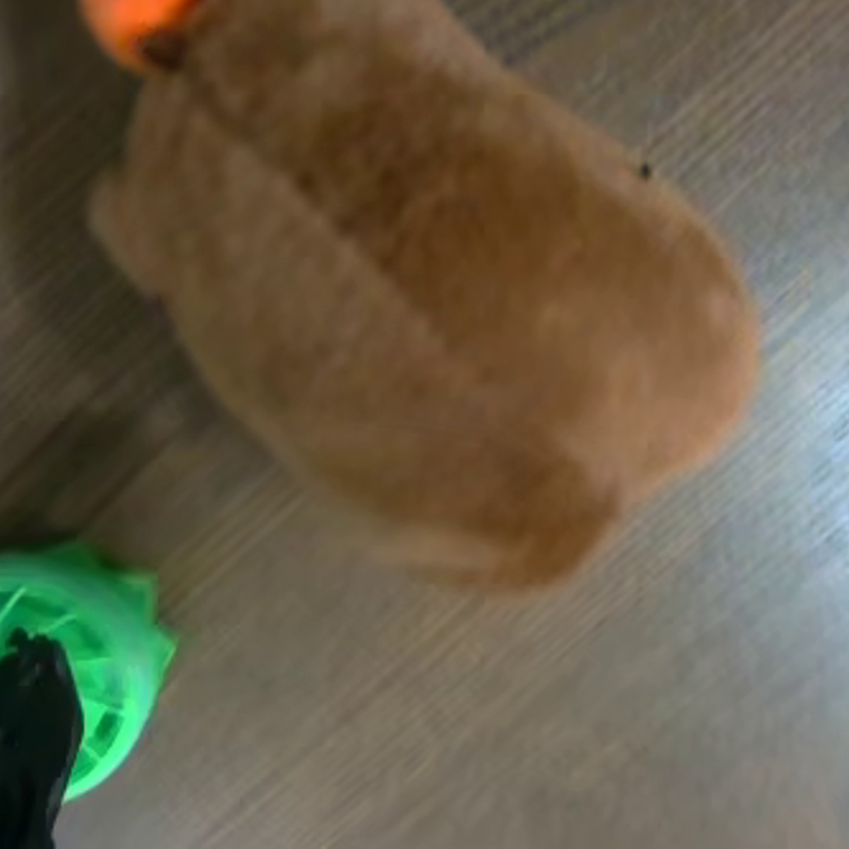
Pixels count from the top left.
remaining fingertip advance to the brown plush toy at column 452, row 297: 2.6 centimeters.
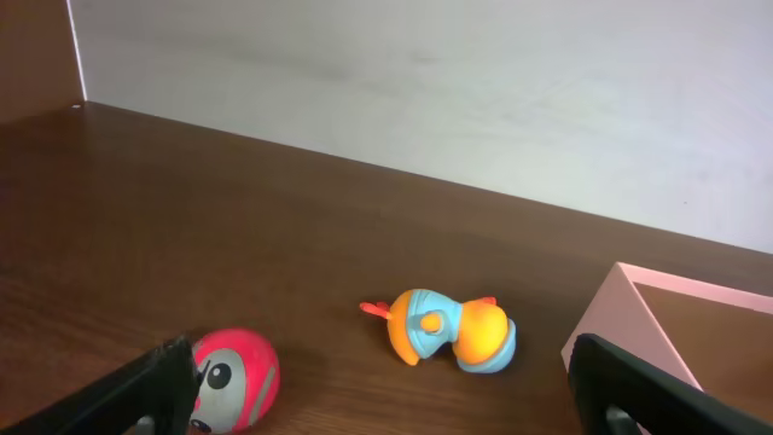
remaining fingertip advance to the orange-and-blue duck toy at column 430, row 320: 15.0 centimeters.
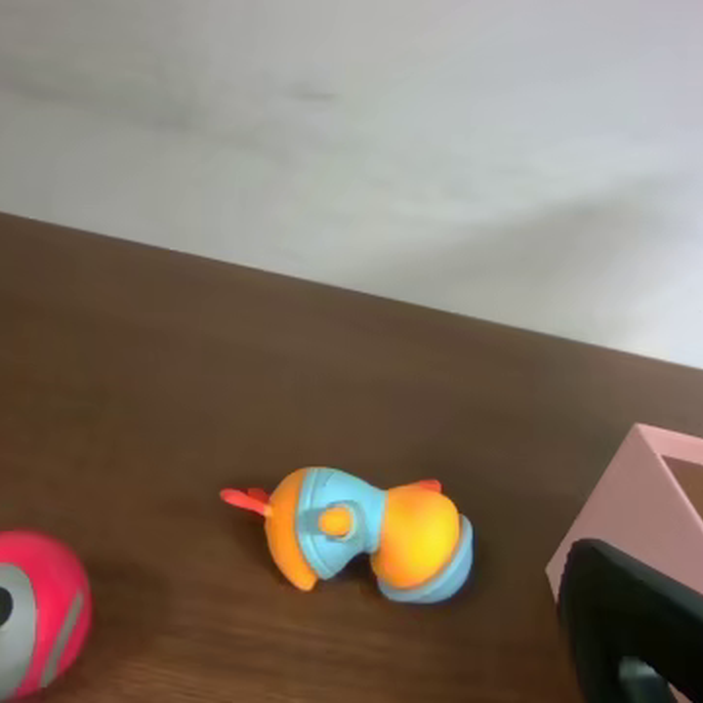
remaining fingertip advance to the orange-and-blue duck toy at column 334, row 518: 15.0 centimeters.
